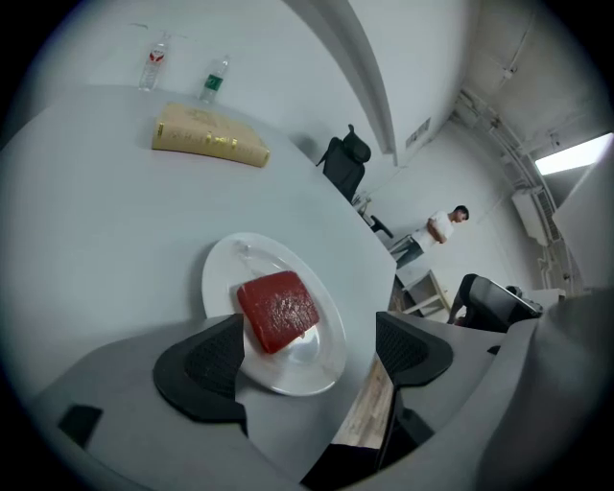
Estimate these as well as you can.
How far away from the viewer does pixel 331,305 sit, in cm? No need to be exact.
17 centimeters or so.
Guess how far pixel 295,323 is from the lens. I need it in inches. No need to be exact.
Depth: 5 inches.
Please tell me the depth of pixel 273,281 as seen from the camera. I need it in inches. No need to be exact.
That's 5 inches.
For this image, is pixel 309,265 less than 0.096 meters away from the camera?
Nope.
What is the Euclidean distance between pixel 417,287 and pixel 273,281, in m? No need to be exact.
They're about 3.39 meters apart.
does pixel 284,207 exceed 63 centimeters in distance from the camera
Nope.
